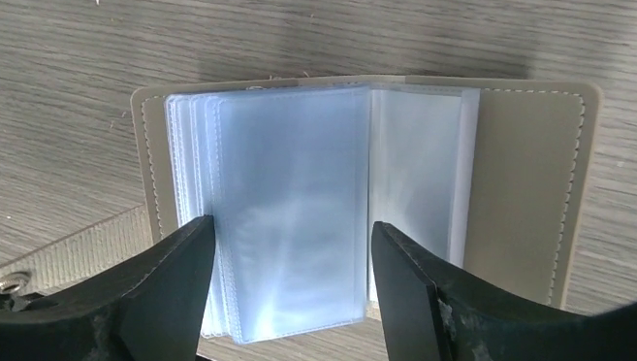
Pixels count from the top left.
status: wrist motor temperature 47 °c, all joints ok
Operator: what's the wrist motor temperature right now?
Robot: the wrist motor is at 47 °c.
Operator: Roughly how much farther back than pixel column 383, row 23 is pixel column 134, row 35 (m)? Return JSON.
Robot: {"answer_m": 0.026}
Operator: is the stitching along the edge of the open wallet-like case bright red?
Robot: no, the stitching is a pale, whitish color.
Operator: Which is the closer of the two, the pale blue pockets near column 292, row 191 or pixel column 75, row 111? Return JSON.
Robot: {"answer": "pale blue pockets near column 292, row 191"}
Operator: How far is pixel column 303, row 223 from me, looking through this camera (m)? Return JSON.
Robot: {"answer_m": 0.150}
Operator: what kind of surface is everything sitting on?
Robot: it's on a greyish surface with a wood grain look.
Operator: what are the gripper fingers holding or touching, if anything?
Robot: maybe the clear plastic sleeves, hard to tell
